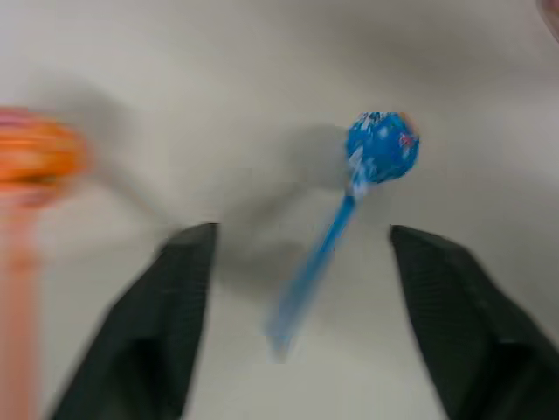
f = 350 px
distance from camera to the spot at [277, 191]? Answer: 12.0 centimetres
Can you tell how far the spot at [25, 156] is from the camera? Answer: 9.1 centimetres
Does the spot at [286, 199] appear closer to the camera than the spot at [47, 124] in this picture? Return a boolean. Answer: false
which one closer to camera, the spot at [154, 150] or the spot at [431, 244]? Answer: the spot at [431, 244]
depth from camera for the spot at [136, 108] Answer: 11.3 centimetres
Measure the spot at [47, 124] to the spot at [136, 108], straight line. Answer: 2.7 centimetres
